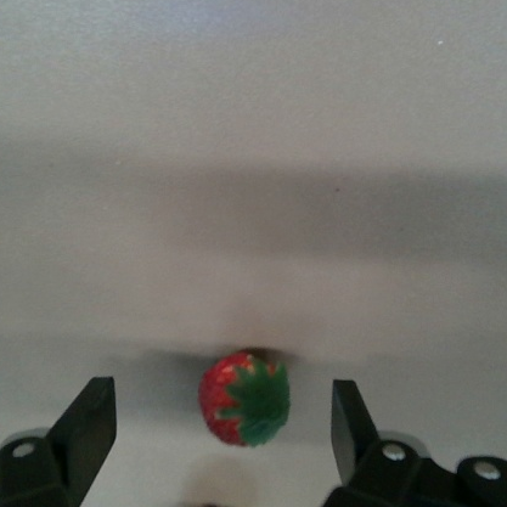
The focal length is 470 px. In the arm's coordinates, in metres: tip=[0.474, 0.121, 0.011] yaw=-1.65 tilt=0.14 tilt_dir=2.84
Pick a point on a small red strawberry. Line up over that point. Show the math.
Small red strawberry: pixel (243, 392)
Where the gripper would land: (227, 398)
Offset right in the picture ≈ 0.006 m
Offset up in the picture ≈ 0.004 m
Picture right, in the arm's axes = (cos(yaw), sin(yaw)) = (cos(-1.65), sin(-1.65)) = (-0.079, -0.997)
Picture up, in the arm's axes = (-sin(yaw), cos(yaw)) = (0.997, -0.079)
Move = offset right × picture right + offset up × picture up = 0.006 × (-0.079, -0.997) + 0.004 × (0.997, -0.079) = (0.004, -0.006) m
New position = tip + move = (0.474, 0.121) + (0.004, -0.006) = (0.478, 0.115) m
Distance to move = √(0.004² + (-0.006)²) = 0.007 m
Lined up before moving (within 0.02 m)? 0.007 < 0.02, so yes
